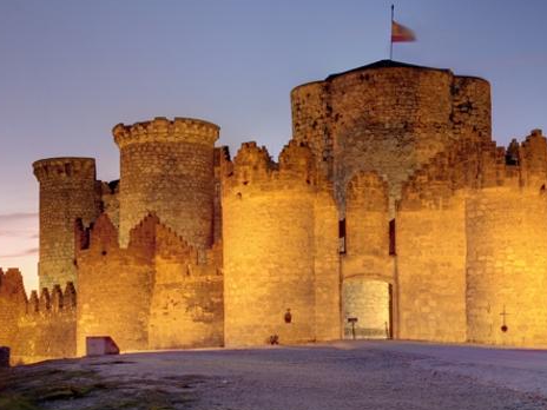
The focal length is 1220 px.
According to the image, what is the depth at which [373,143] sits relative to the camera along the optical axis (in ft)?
120

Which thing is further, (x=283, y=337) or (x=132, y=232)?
(x=132, y=232)

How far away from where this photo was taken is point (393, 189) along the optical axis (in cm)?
3645

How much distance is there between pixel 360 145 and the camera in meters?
36.8

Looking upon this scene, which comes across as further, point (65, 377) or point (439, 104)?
point (439, 104)

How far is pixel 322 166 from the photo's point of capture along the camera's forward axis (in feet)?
125

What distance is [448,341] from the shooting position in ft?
100

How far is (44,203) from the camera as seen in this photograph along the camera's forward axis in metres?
54.5

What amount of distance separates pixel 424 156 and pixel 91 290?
35.3 ft

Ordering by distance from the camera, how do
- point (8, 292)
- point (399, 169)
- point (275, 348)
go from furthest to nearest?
point (8, 292) → point (399, 169) → point (275, 348)

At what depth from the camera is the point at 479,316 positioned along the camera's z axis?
30003 millimetres

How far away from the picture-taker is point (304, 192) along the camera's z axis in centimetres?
3147

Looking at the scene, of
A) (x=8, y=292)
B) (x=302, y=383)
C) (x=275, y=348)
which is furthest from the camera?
(x=8, y=292)

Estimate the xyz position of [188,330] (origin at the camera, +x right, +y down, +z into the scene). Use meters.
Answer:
(-2.41, 3.56, 35.10)

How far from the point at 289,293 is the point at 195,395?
15508 millimetres

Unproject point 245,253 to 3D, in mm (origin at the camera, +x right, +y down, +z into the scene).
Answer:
(-702, 1250, 31480)

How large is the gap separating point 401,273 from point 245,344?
4.41 m

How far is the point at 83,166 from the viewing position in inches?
2127

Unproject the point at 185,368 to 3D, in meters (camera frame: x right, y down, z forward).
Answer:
(-1.36, 2.55, 19.32)

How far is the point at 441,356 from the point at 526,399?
7.61 meters

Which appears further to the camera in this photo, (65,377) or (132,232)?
(132,232)

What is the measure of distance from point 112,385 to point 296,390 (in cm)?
273

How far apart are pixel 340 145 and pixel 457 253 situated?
7881 millimetres
